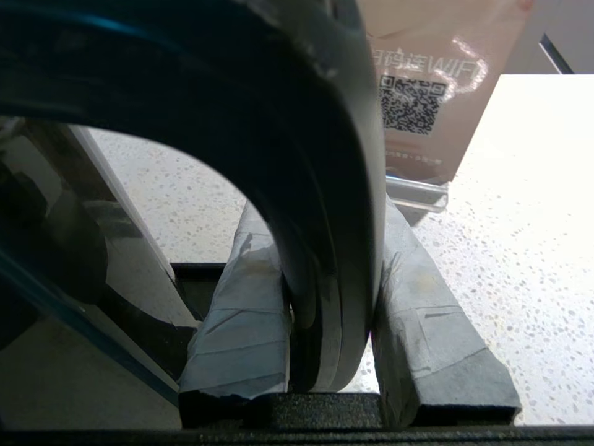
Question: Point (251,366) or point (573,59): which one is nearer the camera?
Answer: From the camera's viewpoint, the closer of point (251,366) and point (573,59) is point (251,366).

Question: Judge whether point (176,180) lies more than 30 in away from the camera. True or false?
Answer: false

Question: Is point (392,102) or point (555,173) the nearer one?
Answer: Of point (392,102) and point (555,173), the lower depth value goes to point (392,102).

